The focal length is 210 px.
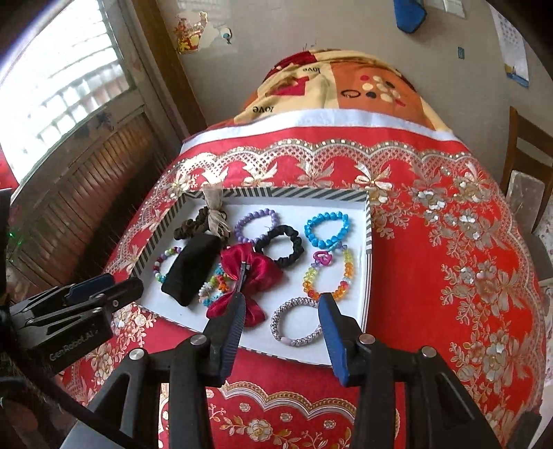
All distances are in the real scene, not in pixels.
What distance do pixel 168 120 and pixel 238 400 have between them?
86.3 cm

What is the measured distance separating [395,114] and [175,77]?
76.9cm

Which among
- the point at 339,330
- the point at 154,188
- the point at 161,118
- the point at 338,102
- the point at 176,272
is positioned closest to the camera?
the point at 339,330

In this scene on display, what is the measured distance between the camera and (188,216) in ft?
1.238

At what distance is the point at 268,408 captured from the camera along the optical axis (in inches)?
6.77

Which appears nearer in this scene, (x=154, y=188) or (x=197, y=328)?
(x=197, y=328)

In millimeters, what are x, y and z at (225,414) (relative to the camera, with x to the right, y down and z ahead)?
(-57, 185, 172)

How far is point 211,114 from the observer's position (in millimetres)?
748

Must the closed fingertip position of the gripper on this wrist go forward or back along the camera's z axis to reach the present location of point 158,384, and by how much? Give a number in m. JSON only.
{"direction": "back", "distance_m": 0.068}

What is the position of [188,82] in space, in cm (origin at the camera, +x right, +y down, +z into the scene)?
(-36.0, -65.5, 61.5)

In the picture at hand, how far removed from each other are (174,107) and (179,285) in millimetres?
729

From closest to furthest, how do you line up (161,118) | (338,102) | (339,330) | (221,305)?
(339,330)
(221,305)
(338,102)
(161,118)

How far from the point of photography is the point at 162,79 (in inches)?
20.18

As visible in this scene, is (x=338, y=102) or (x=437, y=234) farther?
(x=338, y=102)

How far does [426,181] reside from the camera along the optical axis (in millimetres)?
305

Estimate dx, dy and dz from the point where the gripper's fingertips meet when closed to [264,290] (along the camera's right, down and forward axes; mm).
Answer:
(-17, 19, 127)

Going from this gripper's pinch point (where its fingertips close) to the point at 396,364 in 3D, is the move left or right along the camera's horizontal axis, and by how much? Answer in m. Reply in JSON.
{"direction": "right", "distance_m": 0.046}

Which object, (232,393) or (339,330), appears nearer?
(339,330)

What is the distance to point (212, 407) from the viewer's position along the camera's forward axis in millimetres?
179

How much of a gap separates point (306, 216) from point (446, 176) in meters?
0.292

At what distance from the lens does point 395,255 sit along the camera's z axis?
244mm

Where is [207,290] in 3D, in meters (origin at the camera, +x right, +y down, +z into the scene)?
(-0.094, 0.060, 0.267)

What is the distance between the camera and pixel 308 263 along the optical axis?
0.266 metres

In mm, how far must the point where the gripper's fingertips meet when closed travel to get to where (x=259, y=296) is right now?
129

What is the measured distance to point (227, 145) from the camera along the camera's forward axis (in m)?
0.449

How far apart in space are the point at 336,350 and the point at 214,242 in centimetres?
24.3

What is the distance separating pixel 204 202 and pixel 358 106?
389mm
